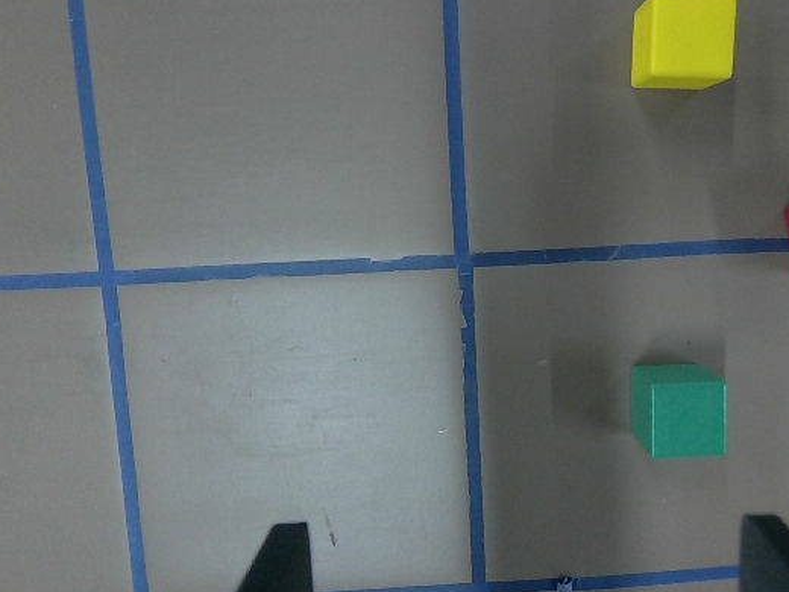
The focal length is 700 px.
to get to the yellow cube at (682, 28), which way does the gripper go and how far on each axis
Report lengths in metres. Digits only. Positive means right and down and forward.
0.116, -0.180, 0.276
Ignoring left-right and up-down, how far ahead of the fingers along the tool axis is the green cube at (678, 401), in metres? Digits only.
0.285
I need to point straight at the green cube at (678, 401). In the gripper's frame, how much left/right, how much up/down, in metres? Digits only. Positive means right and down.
0.124, 0.050
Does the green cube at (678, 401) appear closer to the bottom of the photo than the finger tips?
no
